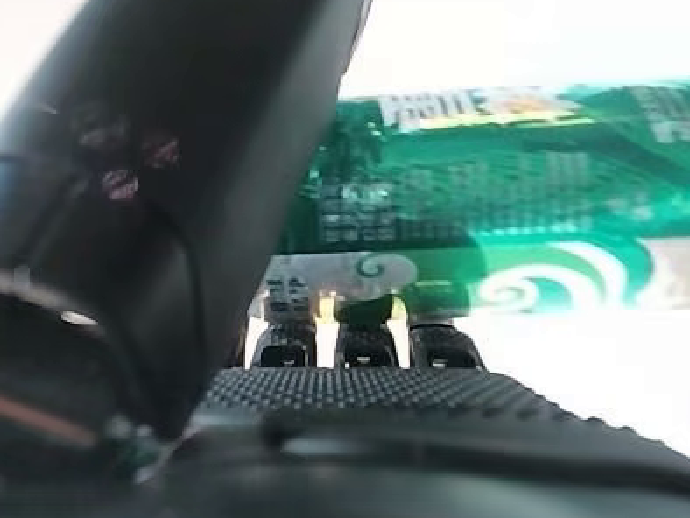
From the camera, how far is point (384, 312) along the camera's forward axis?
0.125 metres

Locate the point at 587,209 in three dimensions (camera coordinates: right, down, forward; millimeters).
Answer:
(51, -11, 118)

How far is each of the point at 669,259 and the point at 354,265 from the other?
6.9 cm

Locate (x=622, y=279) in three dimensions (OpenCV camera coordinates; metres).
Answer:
(0.061, 0.004, 0.125)

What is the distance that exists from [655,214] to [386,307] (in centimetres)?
6.0

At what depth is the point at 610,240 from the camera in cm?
12.0

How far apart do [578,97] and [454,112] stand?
0.094ft

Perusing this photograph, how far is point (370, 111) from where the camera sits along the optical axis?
4.74 inches

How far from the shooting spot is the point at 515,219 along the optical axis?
11.7 centimetres

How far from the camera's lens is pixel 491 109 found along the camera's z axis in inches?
4.77

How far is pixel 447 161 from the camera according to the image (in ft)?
0.378

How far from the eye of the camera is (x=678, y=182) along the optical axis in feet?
0.392

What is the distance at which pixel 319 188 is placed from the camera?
11.2 cm

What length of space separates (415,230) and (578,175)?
0.036m
